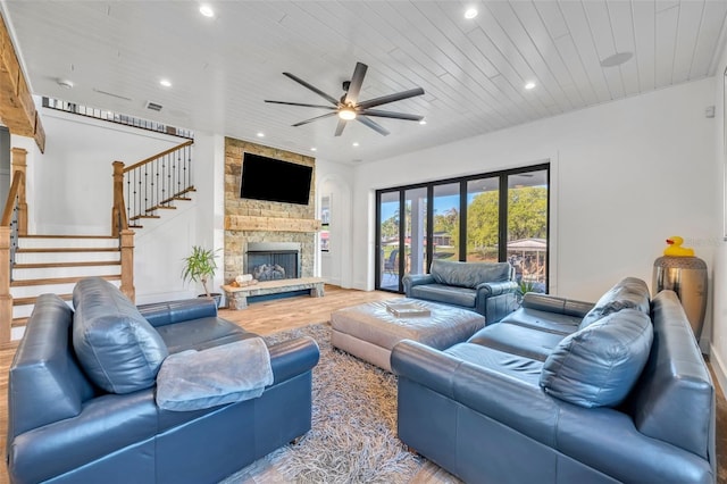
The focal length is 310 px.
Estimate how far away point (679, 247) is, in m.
3.266
